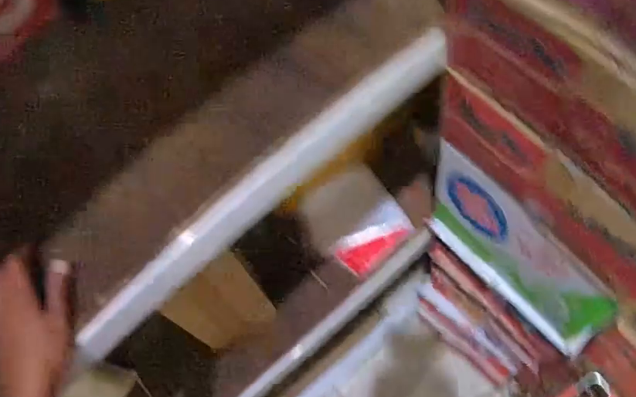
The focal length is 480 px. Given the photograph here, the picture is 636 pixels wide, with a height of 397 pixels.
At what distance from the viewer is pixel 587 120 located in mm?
339

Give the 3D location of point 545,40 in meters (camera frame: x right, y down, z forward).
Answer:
(0.171, -0.126, 0.321)

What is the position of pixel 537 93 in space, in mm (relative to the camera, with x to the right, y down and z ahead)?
(191, -96, 381)

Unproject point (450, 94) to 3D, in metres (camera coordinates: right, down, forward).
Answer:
(0.143, -0.116, 0.498)

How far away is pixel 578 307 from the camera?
0.547 meters

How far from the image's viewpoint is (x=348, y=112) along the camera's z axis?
41.9cm

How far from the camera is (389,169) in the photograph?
2.816 feet

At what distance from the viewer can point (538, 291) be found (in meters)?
0.614

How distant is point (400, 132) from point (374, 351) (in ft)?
2.219

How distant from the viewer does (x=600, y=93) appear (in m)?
0.303

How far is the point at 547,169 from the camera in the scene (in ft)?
1.393

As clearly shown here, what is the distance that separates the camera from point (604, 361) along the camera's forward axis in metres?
0.620

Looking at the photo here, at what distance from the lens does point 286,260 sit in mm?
834
